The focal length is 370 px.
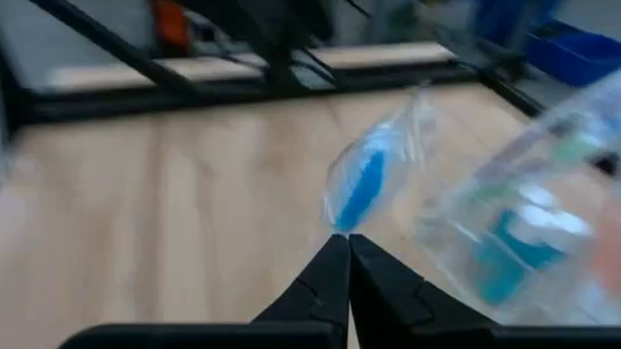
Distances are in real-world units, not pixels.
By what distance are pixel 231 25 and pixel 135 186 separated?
28.6 cm

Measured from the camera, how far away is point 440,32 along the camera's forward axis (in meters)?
3.24

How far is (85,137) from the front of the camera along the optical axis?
0.48 m

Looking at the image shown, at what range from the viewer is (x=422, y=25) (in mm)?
2867

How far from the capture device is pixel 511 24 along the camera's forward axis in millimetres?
2803

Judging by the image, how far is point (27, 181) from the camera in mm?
410

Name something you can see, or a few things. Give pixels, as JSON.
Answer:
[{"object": "clear wrapper", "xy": [342, 224]}]

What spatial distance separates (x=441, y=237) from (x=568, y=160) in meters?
0.14

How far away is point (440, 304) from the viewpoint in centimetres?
6.3

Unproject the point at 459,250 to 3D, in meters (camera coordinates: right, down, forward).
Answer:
(0.148, 0.076, 0.360)

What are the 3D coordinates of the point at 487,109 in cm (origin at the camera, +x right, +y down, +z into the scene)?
(28.1, -10.3, 58.2)

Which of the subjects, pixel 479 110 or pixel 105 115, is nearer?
pixel 105 115

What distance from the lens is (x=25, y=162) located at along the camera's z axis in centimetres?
43.6

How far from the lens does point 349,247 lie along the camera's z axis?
0.308 ft

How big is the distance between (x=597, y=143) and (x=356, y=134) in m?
0.30

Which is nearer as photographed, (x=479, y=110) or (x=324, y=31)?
(x=324, y=31)

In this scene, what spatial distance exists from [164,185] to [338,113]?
0.880ft

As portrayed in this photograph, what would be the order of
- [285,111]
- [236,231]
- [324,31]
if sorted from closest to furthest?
[324,31], [236,231], [285,111]
